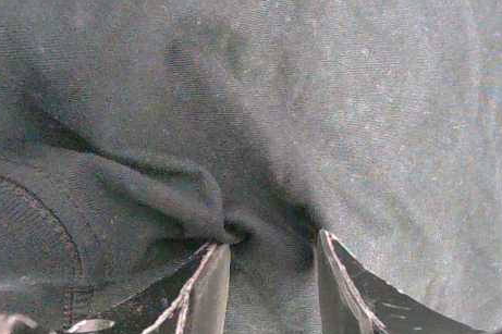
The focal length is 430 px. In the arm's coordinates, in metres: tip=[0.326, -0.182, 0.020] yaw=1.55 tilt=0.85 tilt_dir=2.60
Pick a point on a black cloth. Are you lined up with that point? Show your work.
Black cloth: pixel (142, 95)
Where the gripper would land if lowered vertically: (260, 240)
Offset right in the picture ≈ -0.040 m
Offset up in the picture ≈ 0.051 m
Picture right, in the arm's axes = (cos(yaw), sin(yaw)) = (cos(1.55), sin(1.55)) = (0.021, 1.000)
Picture up, in the arm's axes = (-sin(yaw), cos(yaw)) = (-1.000, 0.021)
Move = offset right × picture right + offset up × picture up = -0.040 × (0.021, 1.000) + 0.051 × (-1.000, 0.021) = (-0.052, -0.039) m
Target = tip + move = (0.326, -0.182) + (-0.052, -0.039) = (0.274, -0.221) m
Distance to move = √((-0.052)² + (-0.039)²) = 0.065 m
Lined up (within 0.02 m)? 0.065 ≥ 0.02, so no
